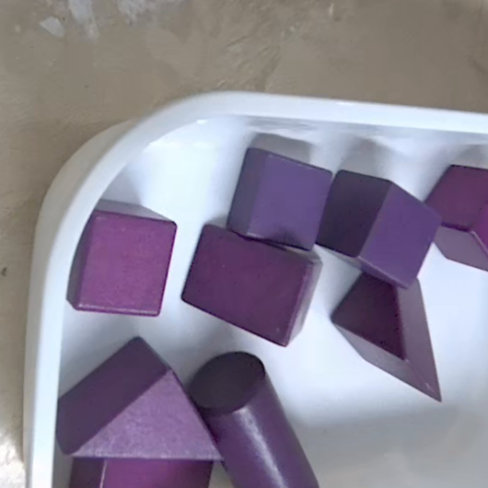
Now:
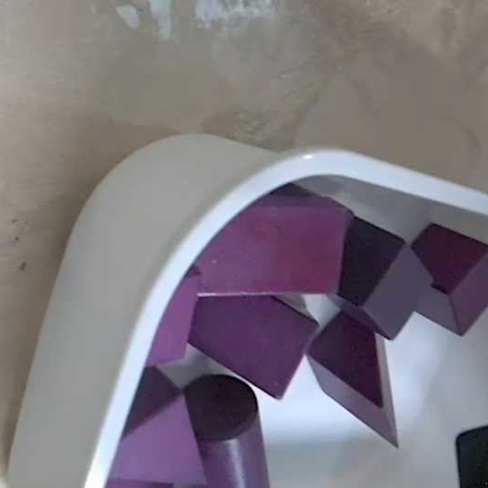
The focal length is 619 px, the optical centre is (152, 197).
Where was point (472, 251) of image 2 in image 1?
out of view
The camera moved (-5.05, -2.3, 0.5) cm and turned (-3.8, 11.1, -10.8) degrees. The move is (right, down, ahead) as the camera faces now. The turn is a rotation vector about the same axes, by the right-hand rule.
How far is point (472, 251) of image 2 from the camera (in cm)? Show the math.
Match in image 1: out of view, so can't triangulate
Estimated depth ≈ 26.2 cm
